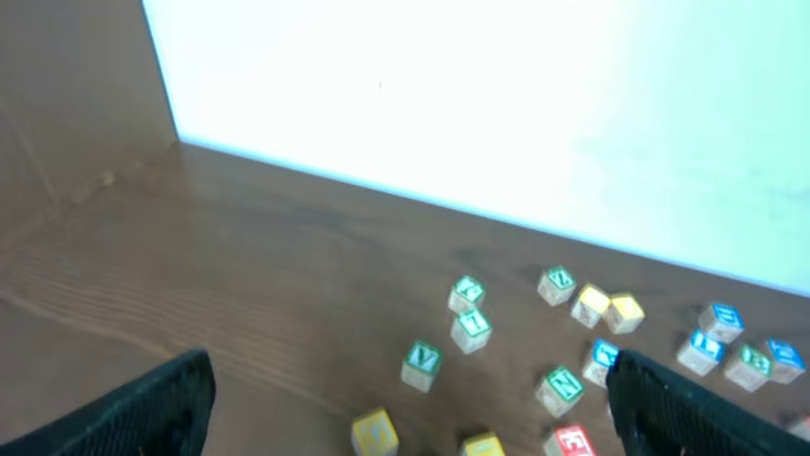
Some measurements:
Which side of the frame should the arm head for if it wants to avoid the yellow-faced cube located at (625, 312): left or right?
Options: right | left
left
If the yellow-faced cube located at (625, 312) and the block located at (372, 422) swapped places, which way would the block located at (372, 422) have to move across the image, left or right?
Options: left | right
right
